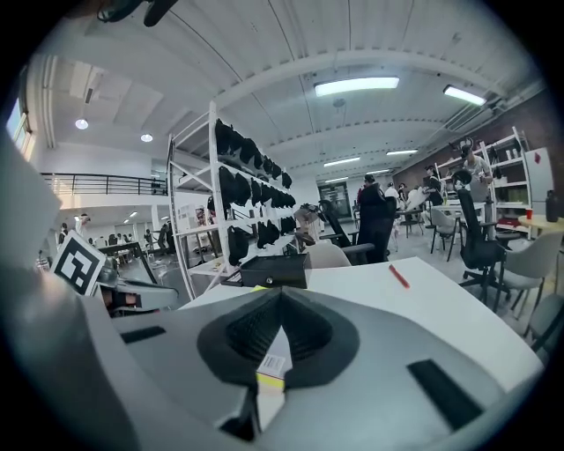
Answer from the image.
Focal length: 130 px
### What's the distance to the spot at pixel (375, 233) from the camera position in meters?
about 0.90 metres

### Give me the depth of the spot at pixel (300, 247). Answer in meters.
about 2.43 metres

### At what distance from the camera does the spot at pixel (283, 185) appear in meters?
about 2.24 metres

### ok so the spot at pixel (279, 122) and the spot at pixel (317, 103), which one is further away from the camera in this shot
the spot at pixel (279, 122)

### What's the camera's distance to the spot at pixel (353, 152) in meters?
about 3.66 metres

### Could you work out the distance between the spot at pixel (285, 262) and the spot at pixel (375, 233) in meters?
about 0.84 metres

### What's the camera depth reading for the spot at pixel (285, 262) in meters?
about 0.46 metres

